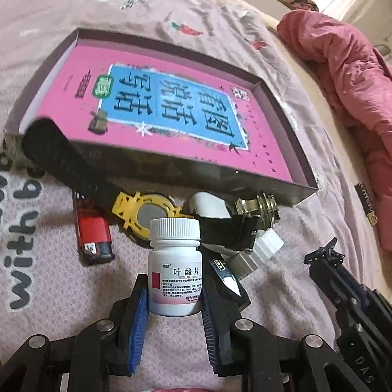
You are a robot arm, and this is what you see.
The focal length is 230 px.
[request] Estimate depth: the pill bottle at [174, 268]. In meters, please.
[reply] 0.101
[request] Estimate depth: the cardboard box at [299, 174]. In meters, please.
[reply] 0.250
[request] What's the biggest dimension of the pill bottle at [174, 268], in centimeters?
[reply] 4.7
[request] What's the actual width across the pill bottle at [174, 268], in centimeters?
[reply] 2.6
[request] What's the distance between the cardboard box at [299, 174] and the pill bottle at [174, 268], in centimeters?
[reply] 22.7
